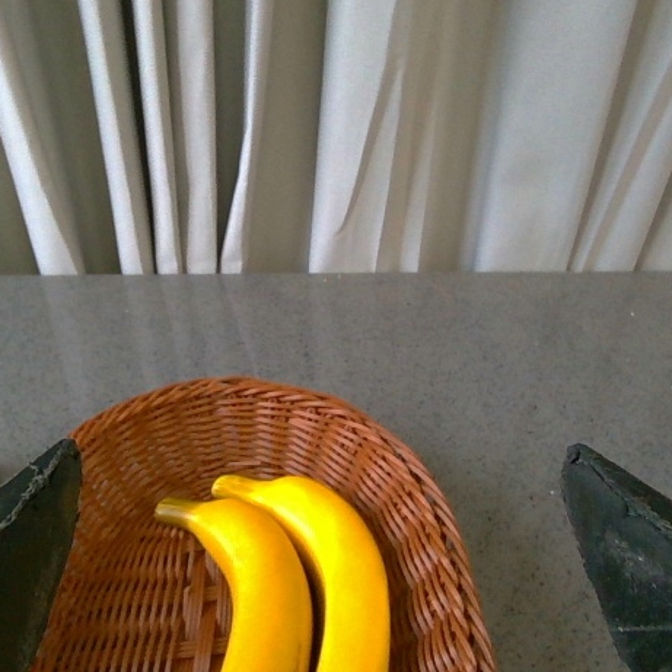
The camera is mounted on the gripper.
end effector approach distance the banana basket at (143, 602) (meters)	0.124
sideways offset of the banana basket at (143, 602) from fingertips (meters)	left: 0.080
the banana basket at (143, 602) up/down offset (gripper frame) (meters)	down: 0.220
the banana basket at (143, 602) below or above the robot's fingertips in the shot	below
